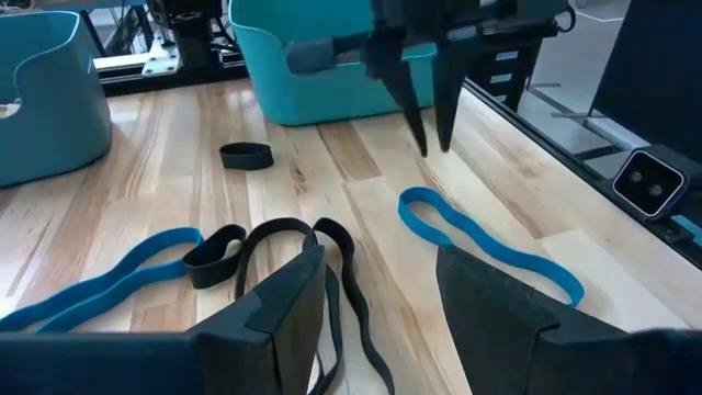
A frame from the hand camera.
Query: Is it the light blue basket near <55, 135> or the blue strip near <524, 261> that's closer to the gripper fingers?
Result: blue strip
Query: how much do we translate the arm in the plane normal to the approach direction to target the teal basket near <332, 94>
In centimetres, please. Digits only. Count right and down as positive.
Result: (-3.5, -3.0)
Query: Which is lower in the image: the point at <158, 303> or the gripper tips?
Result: the point at <158, 303>
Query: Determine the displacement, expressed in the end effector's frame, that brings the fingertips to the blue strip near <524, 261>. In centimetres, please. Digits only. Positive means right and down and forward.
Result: (11.7, 7.7, 13.6)
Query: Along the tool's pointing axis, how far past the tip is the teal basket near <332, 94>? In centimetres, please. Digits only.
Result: 32.9
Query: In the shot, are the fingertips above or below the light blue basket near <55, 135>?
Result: below
